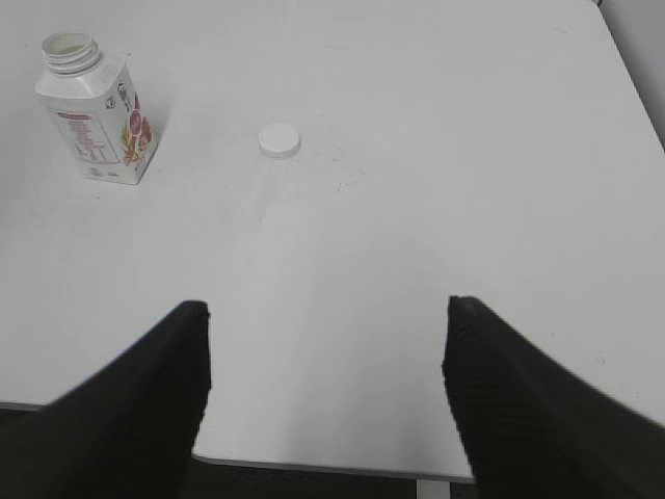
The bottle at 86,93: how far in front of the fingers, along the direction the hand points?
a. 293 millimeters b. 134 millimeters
a. 293 millimeters
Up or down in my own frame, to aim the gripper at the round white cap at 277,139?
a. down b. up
a. down
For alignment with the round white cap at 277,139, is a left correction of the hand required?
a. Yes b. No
a. Yes
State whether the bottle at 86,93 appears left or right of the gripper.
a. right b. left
b. left
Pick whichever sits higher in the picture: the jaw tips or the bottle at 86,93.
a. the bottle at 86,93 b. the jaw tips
a. the bottle at 86,93
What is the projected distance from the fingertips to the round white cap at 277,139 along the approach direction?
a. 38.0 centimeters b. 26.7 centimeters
a. 38.0 centimeters
